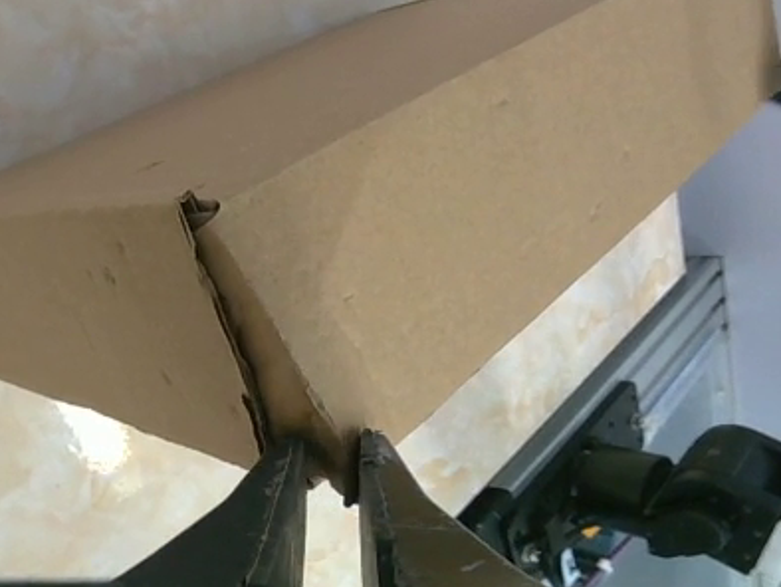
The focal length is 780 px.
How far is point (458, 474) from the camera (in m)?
0.499
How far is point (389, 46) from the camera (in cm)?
24.2
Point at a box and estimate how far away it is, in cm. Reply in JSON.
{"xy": [298, 248], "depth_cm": 13.6}
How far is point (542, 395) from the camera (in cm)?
56.1
